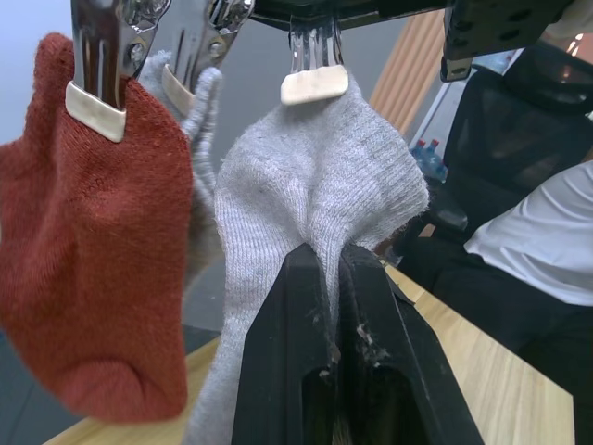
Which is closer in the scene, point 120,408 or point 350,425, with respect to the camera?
point 350,425

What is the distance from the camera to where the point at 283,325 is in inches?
2.59

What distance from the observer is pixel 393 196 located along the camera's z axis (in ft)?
0.332

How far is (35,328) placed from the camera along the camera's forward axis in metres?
0.163

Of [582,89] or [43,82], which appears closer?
[43,82]

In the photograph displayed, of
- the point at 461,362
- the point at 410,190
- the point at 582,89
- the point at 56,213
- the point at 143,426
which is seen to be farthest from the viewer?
the point at 582,89

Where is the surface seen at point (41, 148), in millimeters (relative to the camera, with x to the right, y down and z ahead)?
(-100, -28, 143)

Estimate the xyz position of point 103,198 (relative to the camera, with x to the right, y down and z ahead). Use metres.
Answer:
(-0.069, -0.007, 0.131)

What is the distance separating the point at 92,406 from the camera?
0.604 ft

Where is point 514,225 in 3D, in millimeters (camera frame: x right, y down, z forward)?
(575, 16, 928)

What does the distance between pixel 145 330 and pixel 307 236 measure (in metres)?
0.108

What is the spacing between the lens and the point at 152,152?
12.7 centimetres

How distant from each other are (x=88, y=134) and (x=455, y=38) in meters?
0.129

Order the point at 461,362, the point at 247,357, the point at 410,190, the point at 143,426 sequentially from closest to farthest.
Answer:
the point at 247,357 < the point at 410,190 < the point at 143,426 < the point at 461,362

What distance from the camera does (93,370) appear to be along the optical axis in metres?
0.180

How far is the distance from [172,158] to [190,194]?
0.014 metres

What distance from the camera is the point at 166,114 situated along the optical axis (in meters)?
0.126

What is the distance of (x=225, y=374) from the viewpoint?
0.099 m

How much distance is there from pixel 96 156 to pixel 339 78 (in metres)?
0.088

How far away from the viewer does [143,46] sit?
0.118 metres

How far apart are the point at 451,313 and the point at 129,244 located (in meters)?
0.445

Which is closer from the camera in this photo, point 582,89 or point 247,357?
point 247,357

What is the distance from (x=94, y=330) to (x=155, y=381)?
40 mm
